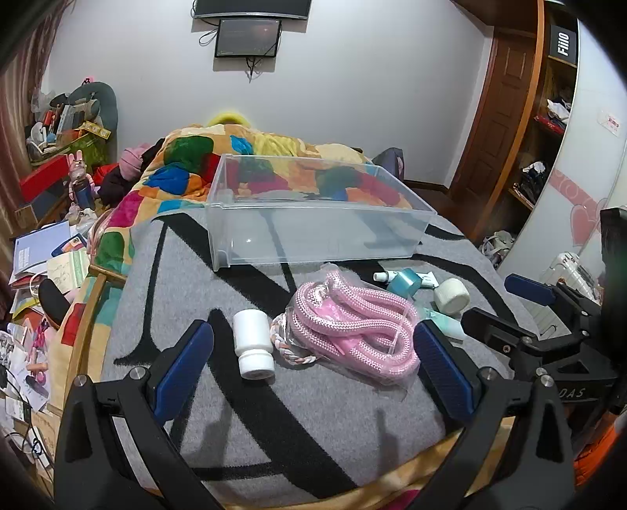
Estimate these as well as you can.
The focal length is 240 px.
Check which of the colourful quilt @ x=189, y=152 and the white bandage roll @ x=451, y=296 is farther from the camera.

The colourful quilt.

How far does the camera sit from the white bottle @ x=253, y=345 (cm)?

About 16 centimeters.

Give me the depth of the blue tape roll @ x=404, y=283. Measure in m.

About 0.22 meters.

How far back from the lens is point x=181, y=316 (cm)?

About 18 centimeters.

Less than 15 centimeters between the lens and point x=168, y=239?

No.

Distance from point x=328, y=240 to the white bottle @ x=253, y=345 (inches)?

About 5 inches.

